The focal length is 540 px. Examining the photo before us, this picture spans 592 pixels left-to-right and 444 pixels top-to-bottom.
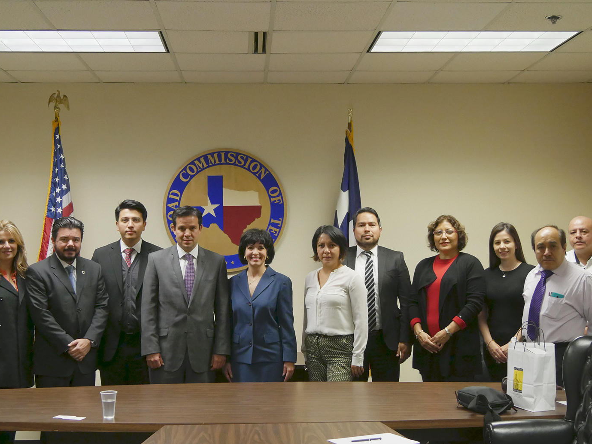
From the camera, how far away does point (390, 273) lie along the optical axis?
3.82 meters

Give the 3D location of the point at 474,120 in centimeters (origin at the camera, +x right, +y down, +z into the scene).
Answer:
(174, -98, 536)

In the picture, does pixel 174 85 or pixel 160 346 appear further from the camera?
pixel 174 85

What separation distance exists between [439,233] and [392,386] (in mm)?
1293

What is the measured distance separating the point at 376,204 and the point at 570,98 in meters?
2.18

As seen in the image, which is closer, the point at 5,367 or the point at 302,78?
the point at 5,367

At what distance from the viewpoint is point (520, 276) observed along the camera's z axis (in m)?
3.67

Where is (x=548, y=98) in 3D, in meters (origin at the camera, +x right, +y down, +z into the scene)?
(2.48, -1.21, 5.42)

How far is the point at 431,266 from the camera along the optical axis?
12.7 ft

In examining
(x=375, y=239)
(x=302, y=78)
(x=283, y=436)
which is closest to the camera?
(x=283, y=436)

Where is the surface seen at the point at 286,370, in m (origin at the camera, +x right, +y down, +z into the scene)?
(-0.06, 0.94, 3.43)

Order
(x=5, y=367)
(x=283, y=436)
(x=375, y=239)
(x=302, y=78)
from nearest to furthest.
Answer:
(x=283, y=436)
(x=5, y=367)
(x=375, y=239)
(x=302, y=78)

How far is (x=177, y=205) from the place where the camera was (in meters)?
5.11

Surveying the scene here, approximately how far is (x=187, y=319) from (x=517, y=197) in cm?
356

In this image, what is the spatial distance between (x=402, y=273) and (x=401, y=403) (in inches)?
56.1

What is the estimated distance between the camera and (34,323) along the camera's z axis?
3286 millimetres

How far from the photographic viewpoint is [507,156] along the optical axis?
5.37 m

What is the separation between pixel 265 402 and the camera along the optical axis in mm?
2554

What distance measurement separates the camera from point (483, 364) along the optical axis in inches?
146

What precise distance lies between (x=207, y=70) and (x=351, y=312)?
2.60m

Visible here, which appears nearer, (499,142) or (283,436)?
(283,436)

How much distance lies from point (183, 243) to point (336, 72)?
230 cm

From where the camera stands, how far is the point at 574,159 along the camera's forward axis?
17.7ft
